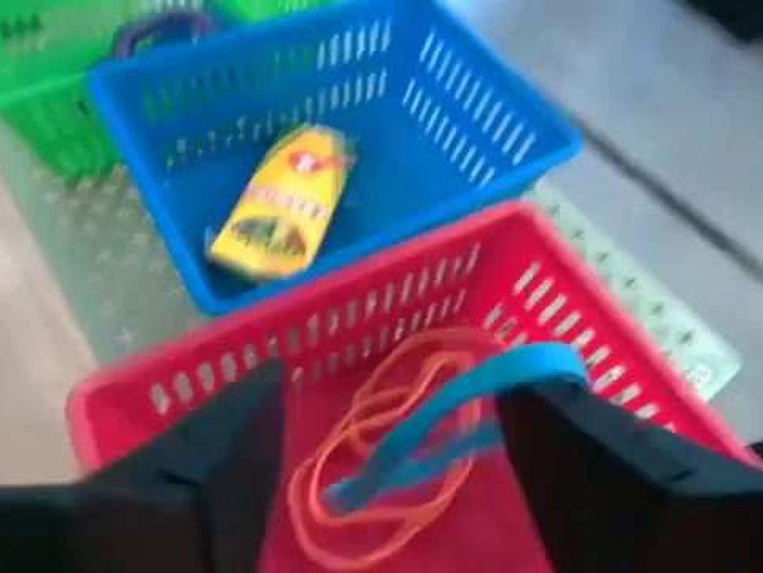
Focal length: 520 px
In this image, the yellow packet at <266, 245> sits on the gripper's left.
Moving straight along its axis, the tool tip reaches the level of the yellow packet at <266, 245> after 3.2 inches.
